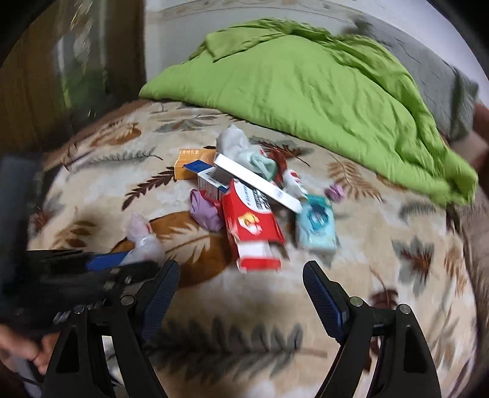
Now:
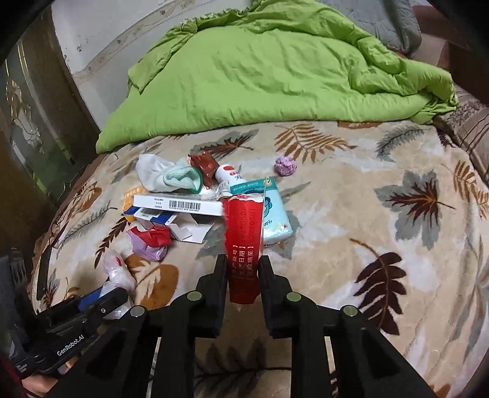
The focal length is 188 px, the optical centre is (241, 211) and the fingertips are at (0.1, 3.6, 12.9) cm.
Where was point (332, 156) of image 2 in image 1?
[371, 202]
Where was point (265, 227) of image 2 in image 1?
[319, 237]
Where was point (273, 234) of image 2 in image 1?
[326, 245]
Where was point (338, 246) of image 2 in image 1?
[361, 271]
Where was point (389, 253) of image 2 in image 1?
[392, 288]
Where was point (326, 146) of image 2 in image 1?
[367, 191]
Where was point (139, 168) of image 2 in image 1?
[226, 136]
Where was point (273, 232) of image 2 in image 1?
[327, 243]
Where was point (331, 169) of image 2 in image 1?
[368, 212]
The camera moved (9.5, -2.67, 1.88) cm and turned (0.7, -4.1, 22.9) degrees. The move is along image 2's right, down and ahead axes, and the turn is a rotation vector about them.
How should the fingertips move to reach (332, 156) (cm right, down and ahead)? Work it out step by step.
Same point in image 1: (371, 202)
Lens distortion: too large to triangulate
Depth by eye ≈ 24.7 cm
Right of the camera ≈ 13.6 cm
Down from the camera ≈ -8.2 cm
From the fingertips = (right, down, depth) - fingertips = (13.6, -8.2, 24.7) - (0.1, 3.6, 12.9) = (13.5, -11.8, 11.8) cm
Would closing now pinch that exact spot? no
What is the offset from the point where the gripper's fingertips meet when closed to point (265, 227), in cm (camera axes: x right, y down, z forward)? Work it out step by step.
Same point in image 1: (319, 237)
Lens distortion: too large to triangulate
Depth by eye ≈ 19.0 cm
Right of the camera = (x - centre x) × depth / focal length = (265 - 241) × 19.0 / 188 = 2.4 cm
Down from the camera = (y - centre y) × depth / focal length = (227 - 211) × 19.0 / 188 = 1.6 cm
From the fingertips = (right, down, depth) - fingertips = (2.4, 1.6, 19.0) - (0.1, 3.6, 12.9) = (2.3, -2.0, 6.1) cm
Would closing now pinch that exact spot? no
